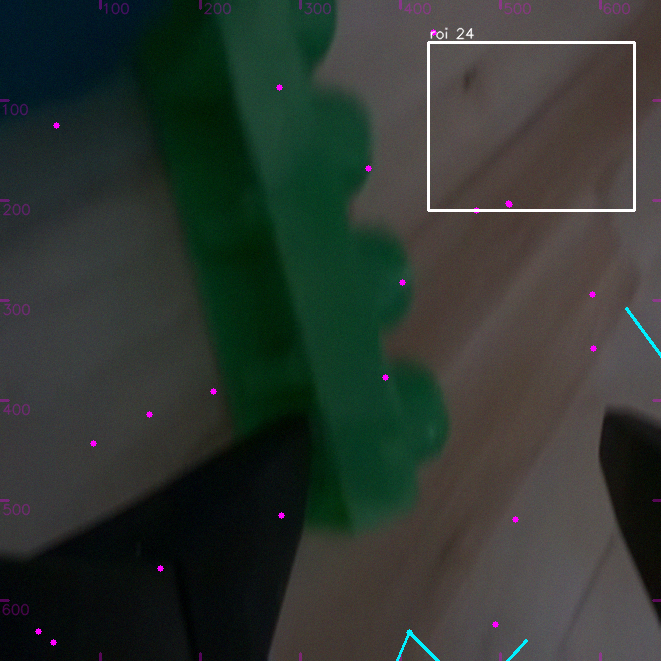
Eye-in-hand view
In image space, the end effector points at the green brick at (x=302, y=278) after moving up.
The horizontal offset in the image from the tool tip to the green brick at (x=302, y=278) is 3.0cm to the left.
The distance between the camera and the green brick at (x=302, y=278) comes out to 10.6cm.
